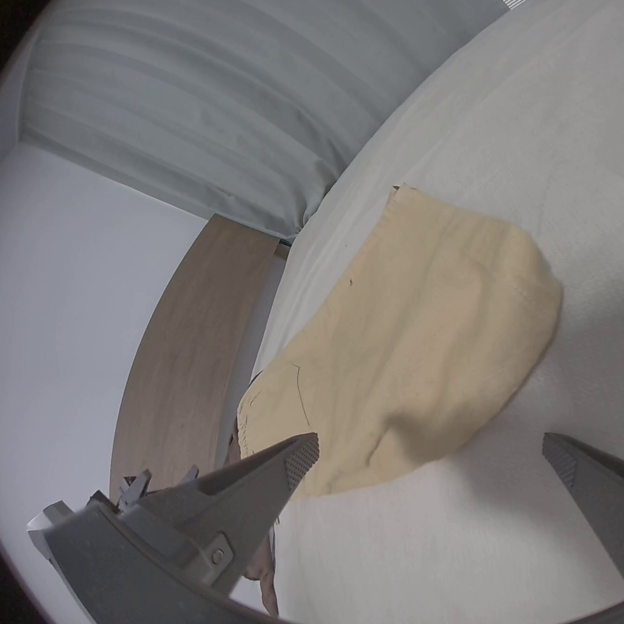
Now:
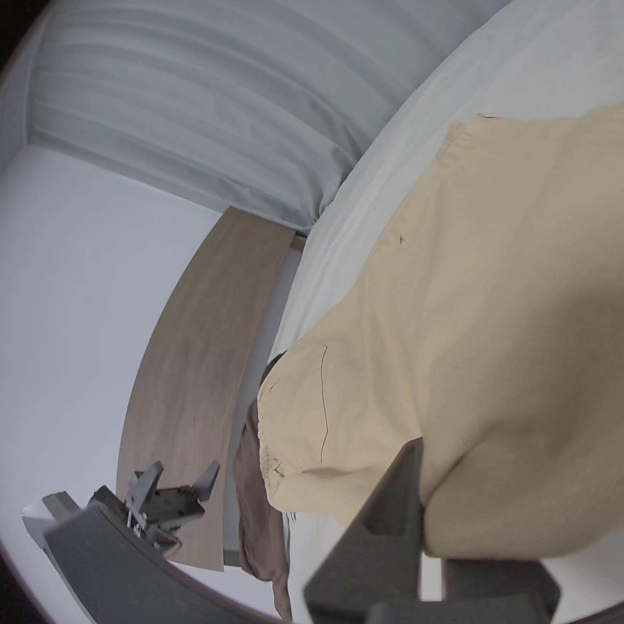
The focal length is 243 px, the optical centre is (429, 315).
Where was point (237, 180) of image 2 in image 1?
[223, 189]
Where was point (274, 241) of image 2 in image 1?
[258, 250]
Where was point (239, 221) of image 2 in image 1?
[224, 229]
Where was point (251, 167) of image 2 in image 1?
[236, 176]
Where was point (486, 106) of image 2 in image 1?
[443, 163]
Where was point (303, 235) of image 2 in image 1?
[286, 244]
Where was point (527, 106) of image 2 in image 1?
[472, 177]
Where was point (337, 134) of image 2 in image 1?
[321, 147]
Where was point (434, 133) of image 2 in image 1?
[401, 178]
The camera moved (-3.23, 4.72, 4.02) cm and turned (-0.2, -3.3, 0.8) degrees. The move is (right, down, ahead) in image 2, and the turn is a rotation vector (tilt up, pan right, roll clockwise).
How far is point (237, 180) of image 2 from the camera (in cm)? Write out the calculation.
In image 1: (223, 189)
Lens distortion: too large to triangulate
Depth: about 87.9 cm
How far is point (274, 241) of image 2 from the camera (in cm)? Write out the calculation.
In image 1: (258, 250)
Lens distortion: too large to triangulate
Depth: about 105.6 cm
